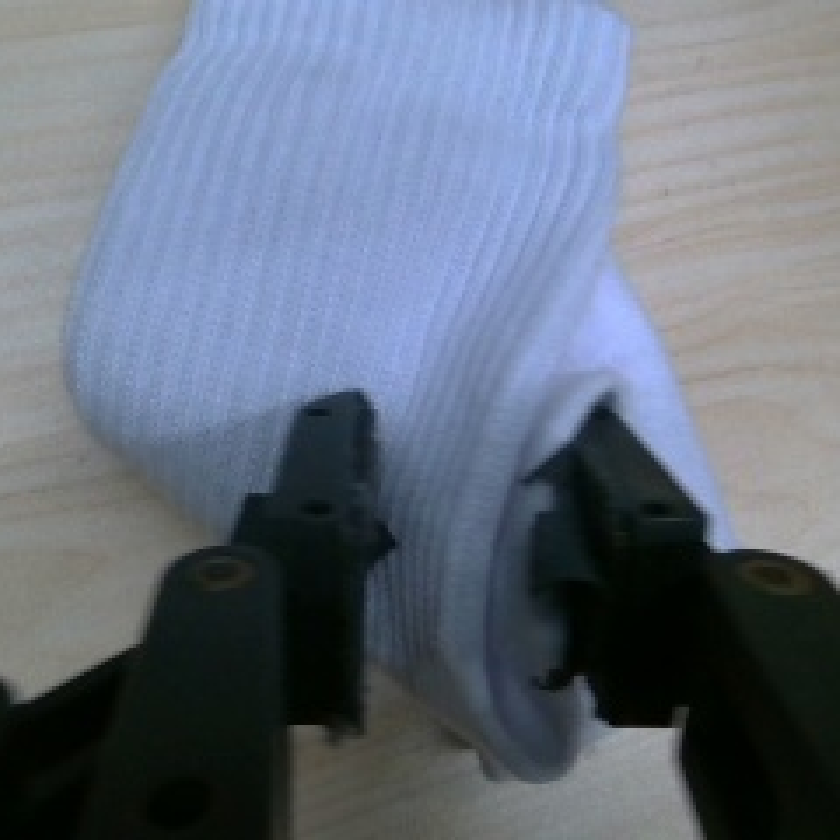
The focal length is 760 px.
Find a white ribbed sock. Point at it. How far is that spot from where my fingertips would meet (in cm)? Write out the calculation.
Where the fingertips would meet: at (449, 470), depth ≈ 11.4 cm
White ribbed sock: at (351, 243), depth ≈ 9.8 cm
Forward = object depth − fingertip depth = 9.8 − 11.4 = -1.6 cm
Right of the fingertips ≈ -1.4 cm
Down from the fingertips ≈ -3.0 cm
Total distance = √(forward² + right² + down²) = √((-1.6)² + (-1.4)² + (-3.0)²) = 3.7 cm
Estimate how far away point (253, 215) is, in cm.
9.8
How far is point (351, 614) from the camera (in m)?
0.074
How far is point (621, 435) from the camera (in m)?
0.089
